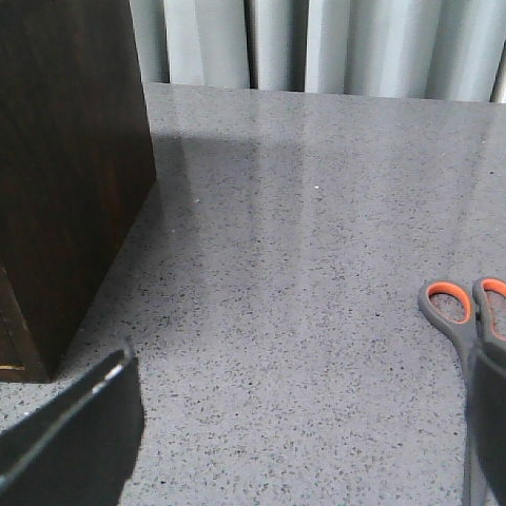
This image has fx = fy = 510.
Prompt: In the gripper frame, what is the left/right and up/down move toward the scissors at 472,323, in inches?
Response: right 4.7 inches / down 4.3 inches

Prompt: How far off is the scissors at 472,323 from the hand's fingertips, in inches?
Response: approx 10.8 inches

